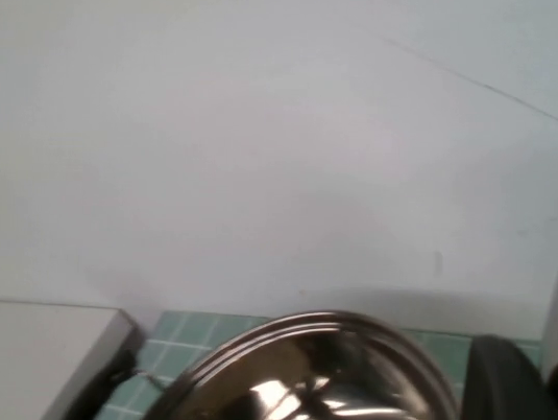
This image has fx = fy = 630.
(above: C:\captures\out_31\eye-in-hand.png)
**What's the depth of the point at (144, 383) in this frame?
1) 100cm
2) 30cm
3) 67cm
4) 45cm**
3)

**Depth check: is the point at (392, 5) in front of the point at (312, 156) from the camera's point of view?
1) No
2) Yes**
2)

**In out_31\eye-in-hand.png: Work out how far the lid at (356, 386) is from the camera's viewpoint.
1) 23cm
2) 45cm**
2)

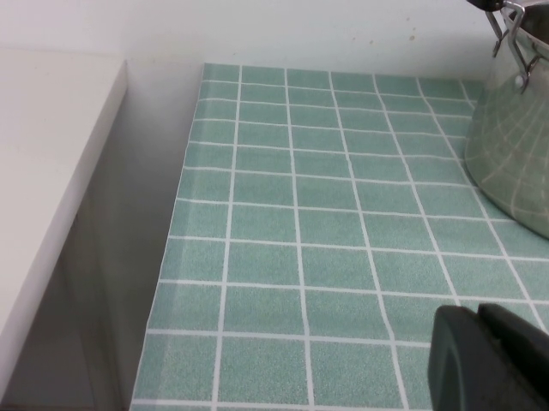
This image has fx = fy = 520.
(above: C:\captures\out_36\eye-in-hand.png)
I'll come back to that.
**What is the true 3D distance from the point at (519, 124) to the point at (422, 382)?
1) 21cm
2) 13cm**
1)

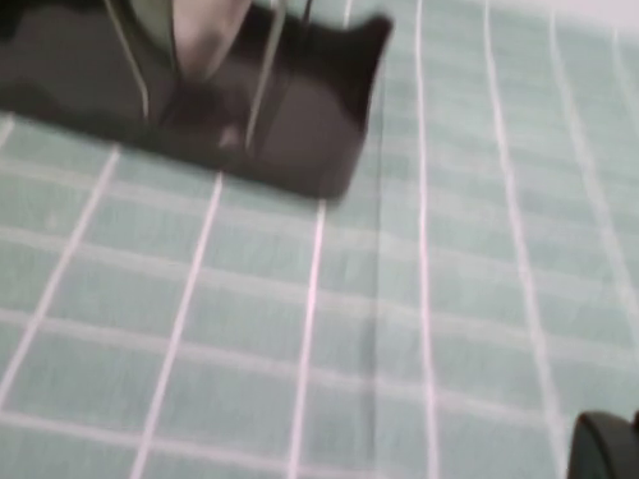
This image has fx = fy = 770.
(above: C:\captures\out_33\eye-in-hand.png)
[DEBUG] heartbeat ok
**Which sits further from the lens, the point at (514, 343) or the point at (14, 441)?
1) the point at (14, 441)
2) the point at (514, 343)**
2)

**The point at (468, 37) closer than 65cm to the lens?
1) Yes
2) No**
1)

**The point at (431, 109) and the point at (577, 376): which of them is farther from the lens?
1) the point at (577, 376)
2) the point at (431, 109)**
2)

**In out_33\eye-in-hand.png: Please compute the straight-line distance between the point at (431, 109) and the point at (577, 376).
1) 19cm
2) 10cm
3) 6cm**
1)

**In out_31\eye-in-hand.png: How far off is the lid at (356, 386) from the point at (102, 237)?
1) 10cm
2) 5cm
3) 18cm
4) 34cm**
4)

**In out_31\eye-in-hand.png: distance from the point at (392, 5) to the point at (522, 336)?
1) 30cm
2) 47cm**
1)

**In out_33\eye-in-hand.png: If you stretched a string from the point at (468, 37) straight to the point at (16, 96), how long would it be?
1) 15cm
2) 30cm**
2)

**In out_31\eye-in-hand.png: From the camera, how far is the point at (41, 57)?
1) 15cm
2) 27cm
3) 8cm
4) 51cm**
4)

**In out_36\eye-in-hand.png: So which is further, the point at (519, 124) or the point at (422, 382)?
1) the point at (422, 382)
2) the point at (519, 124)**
2)

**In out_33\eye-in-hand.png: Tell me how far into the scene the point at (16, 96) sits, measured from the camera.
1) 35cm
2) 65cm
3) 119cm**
1)

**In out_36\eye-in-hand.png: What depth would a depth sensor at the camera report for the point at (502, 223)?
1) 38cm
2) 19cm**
1)

